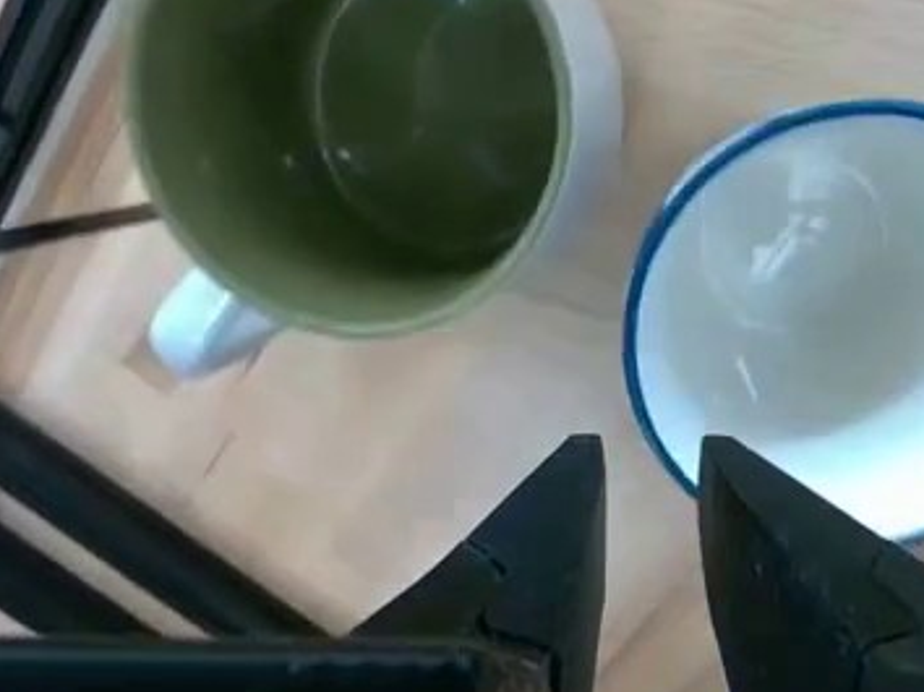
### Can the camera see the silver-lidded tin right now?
no

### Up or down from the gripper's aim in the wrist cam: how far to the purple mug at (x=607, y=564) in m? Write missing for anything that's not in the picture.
missing

